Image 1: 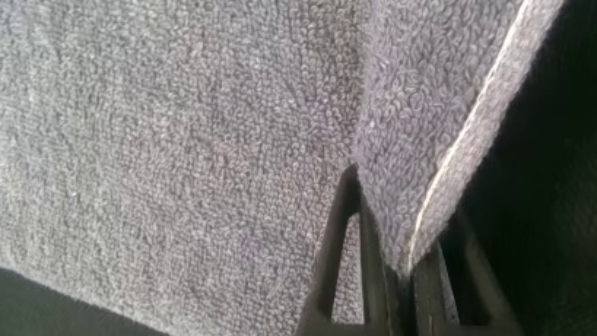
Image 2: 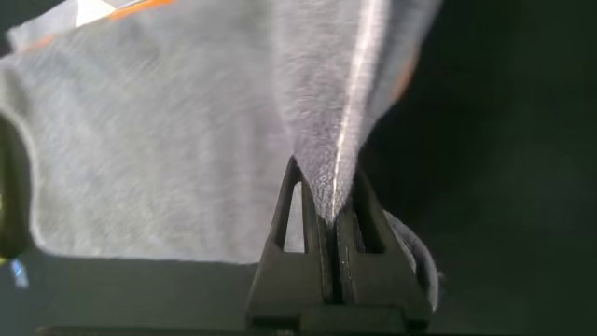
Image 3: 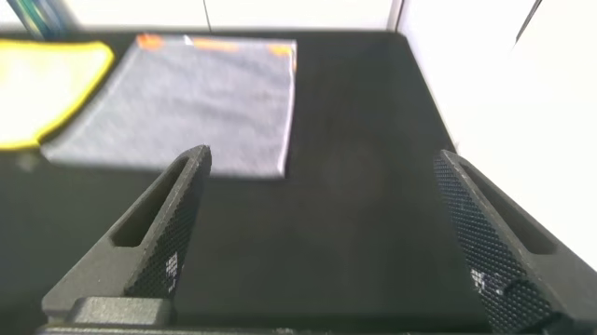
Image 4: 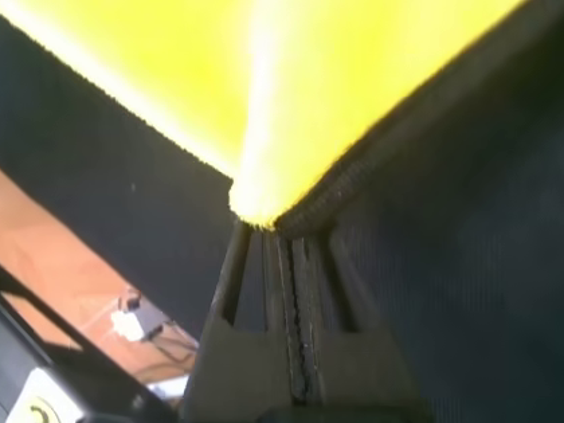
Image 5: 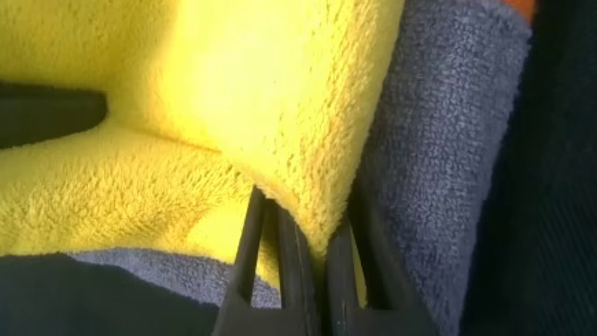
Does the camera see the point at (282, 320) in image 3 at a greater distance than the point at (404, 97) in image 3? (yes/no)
No
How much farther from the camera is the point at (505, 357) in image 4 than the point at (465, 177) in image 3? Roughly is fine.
0.09 m
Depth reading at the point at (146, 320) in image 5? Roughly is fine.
0.18 m
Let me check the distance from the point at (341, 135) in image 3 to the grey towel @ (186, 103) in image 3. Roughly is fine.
0.25 m
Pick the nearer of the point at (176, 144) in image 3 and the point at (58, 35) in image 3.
The point at (176, 144) in image 3
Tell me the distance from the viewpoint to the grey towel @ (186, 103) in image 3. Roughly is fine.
0.49 m
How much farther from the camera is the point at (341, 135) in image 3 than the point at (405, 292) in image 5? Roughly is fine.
0.36 m
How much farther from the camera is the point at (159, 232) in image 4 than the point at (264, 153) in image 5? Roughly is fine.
0.15 m
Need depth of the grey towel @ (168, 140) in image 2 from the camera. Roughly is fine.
0.20 m
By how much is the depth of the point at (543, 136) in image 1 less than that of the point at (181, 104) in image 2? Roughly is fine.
0.09 m
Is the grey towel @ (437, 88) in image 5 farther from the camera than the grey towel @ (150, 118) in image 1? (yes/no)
No
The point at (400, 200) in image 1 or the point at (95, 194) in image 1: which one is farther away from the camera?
The point at (95, 194) in image 1
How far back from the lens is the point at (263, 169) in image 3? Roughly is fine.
0.40 m
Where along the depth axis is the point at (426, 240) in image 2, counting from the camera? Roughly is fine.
0.17 m
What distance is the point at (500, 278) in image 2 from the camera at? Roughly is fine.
0.16 m
